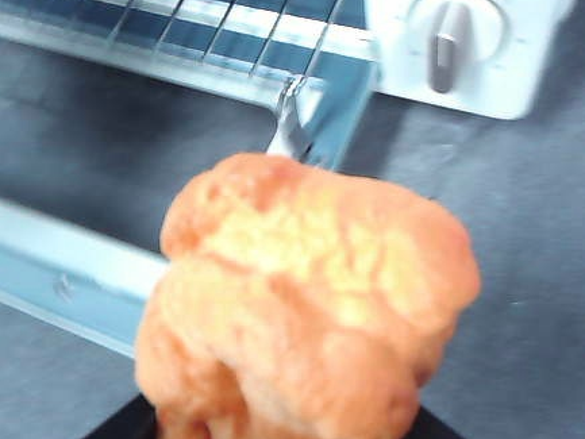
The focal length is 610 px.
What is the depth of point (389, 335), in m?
0.088
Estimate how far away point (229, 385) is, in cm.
8.9
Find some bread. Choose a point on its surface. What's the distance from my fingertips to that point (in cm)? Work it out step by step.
Where the fingertips would meet: at (273, 394), depth ≈ 12.3 cm
Bread: at (299, 331), depth ≈ 8.5 cm
Ahead = object depth - fingertip depth = 8.5 - 12.3 = -3.8 cm
Right of the fingertips ≈ 0.3 cm
Down from the fingertips ≈ -1.8 cm
Distance = √(ahead² + right² + down²) = √((-3.8)² + 0.3² + (-1.8)²) = 4.2 cm
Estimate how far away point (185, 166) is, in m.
0.329
